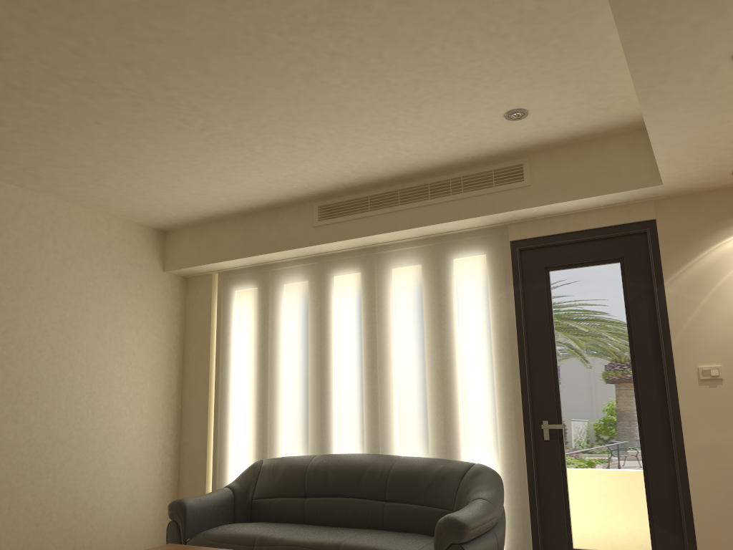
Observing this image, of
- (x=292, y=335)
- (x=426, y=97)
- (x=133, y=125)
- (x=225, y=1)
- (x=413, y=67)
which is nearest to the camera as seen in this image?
(x=225, y=1)

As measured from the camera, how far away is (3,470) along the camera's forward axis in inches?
179

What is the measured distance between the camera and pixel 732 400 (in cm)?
390

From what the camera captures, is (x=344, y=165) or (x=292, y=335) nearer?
(x=344, y=165)

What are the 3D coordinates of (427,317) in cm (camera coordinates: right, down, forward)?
(48, 33, 499)

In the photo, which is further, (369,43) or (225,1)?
(369,43)

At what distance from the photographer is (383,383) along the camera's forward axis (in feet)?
16.6

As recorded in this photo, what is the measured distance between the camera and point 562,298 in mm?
4573

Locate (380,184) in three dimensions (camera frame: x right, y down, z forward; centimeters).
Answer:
(11, -72, 505)

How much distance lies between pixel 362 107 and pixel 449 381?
2.17 metres

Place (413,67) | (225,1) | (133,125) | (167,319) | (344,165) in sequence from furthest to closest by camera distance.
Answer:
1. (167,319)
2. (344,165)
3. (133,125)
4. (413,67)
5. (225,1)

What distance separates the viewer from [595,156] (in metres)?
4.28

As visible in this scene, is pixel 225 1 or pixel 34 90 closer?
pixel 225 1

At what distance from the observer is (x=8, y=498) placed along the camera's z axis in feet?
15.0

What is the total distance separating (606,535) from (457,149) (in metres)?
2.76

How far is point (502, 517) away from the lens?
4172 millimetres

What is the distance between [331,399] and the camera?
5.28 meters

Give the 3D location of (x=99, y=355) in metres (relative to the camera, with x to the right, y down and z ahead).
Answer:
(-2.26, 0.68, 5.38)

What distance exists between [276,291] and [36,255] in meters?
1.96

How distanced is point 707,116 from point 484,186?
5.69 feet

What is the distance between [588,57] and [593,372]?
214 cm

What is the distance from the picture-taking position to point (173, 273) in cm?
618

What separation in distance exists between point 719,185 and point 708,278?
1.97 feet
